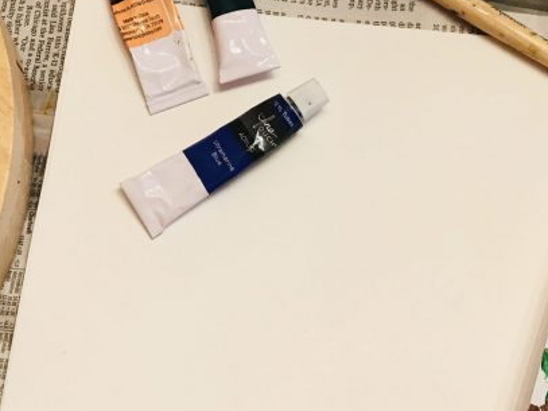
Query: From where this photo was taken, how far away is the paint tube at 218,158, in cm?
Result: Roughly 48.5 centimeters
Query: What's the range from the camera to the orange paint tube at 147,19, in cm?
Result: Roughly 50.4 centimeters
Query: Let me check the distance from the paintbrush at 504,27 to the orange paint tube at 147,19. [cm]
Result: Roughly 14.1 centimeters
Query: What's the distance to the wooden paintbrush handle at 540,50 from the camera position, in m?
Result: Roughly 0.500 meters
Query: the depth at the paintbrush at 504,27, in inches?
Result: Roughly 19.9 inches
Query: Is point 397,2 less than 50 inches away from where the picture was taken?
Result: Yes
